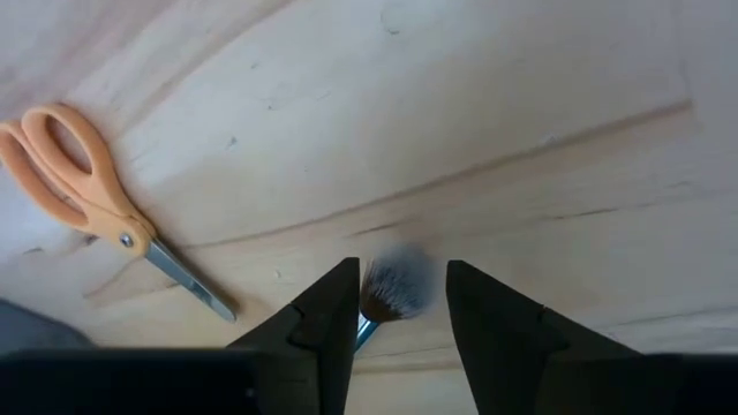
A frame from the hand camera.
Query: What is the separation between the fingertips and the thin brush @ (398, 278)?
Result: 14 mm
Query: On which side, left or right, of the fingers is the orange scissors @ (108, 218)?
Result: left
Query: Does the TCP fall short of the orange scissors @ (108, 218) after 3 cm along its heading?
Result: yes
